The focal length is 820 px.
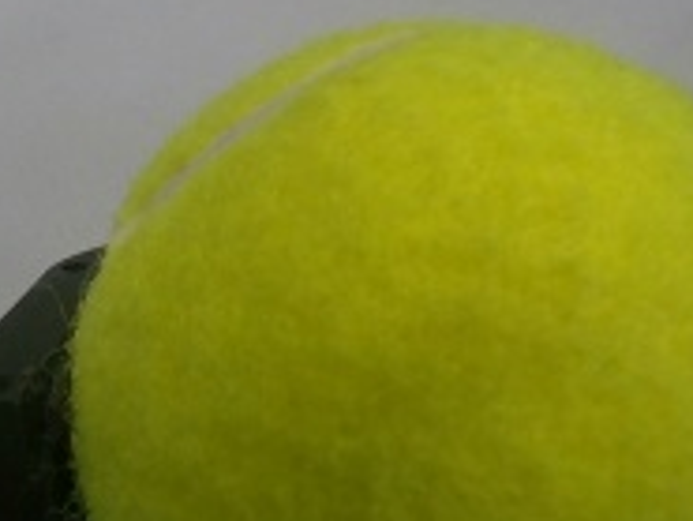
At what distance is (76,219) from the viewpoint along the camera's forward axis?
0.699ft

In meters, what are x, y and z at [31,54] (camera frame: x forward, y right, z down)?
(0.233, -0.090, -0.059)

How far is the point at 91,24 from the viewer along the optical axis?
0.242 metres

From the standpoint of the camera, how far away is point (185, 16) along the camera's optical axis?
0.825ft

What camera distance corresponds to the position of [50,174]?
8.56 inches

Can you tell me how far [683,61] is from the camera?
0.292m

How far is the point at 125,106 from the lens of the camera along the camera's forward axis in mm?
232

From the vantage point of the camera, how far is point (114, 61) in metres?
0.238

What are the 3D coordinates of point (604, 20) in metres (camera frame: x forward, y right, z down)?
(0.293, 0.092, -0.085)

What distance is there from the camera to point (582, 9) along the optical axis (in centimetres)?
29.2

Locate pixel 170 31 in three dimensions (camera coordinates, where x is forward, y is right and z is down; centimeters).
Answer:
(24.8, -5.4, -6.9)

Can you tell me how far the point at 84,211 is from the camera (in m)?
0.214
